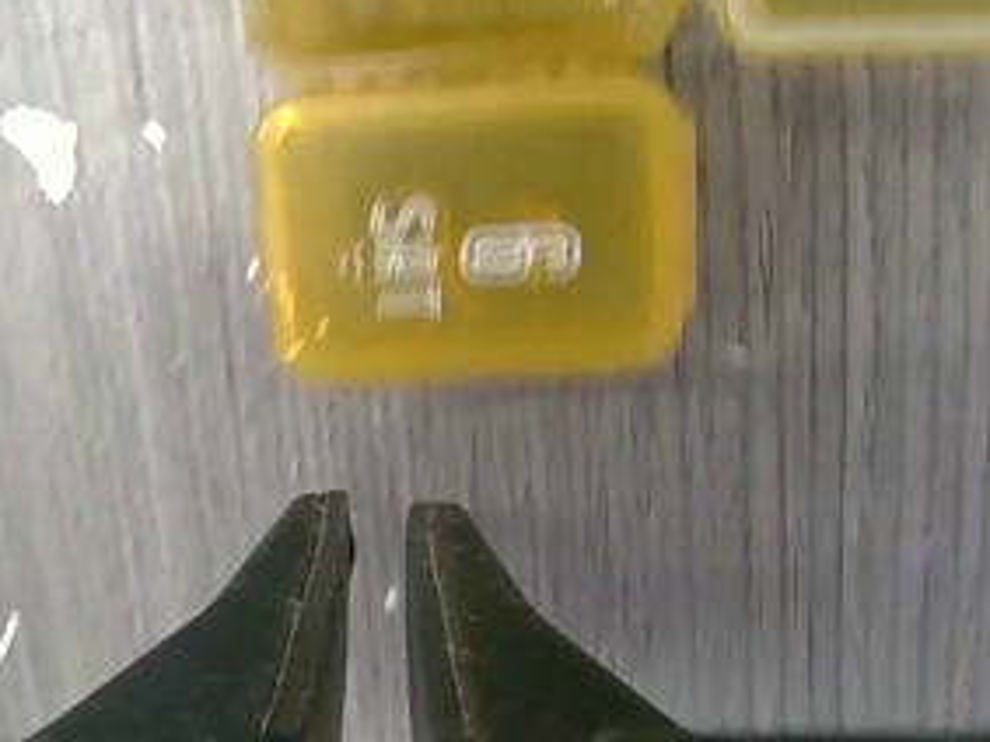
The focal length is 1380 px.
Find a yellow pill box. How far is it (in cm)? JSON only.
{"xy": [463, 229], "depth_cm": 13.0}
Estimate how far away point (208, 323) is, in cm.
16.0
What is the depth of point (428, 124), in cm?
12.8
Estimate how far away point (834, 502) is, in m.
0.162
